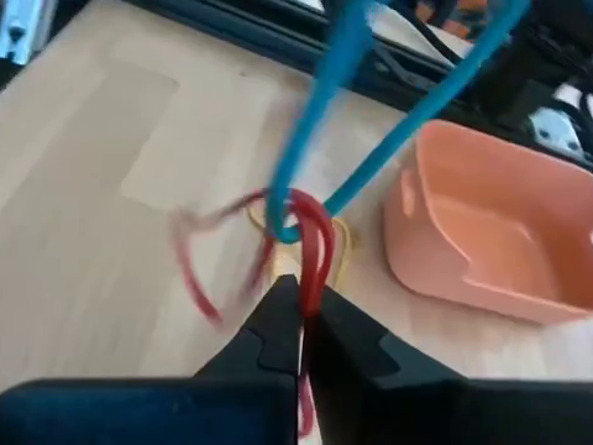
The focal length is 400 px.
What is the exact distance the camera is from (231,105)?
29.2 cm

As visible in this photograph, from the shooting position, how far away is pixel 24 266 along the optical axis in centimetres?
18.0

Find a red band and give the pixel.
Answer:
(315, 252)

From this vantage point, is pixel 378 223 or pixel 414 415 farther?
pixel 378 223

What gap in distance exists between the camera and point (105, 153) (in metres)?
0.230

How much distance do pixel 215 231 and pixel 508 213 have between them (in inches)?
8.92

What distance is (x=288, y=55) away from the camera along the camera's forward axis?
342 millimetres

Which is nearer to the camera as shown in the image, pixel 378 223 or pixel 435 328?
pixel 435 328

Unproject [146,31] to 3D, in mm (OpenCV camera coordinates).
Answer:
(-117, -149, 304)

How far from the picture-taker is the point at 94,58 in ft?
0.881

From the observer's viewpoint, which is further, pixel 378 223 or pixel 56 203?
pixel 378 223

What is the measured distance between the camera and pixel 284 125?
0.301 meters

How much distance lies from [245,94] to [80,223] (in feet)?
0.524

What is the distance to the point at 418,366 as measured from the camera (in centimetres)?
6.3

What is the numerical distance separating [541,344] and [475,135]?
143mm

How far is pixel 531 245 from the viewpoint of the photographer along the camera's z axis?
317mm

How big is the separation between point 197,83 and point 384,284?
19.5 cm

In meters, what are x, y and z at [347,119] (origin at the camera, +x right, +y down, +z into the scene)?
(0.041, -0.084, 0.333)
